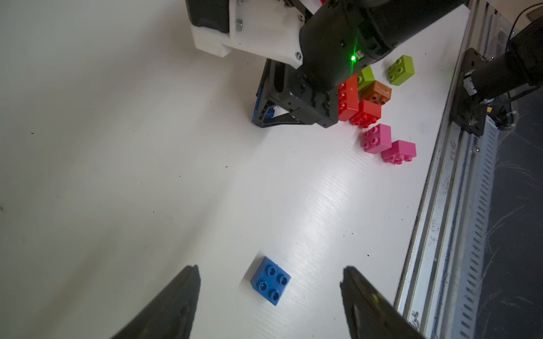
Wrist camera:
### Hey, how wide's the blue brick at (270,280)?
1.4 inches

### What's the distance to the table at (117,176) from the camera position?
8.1 inches

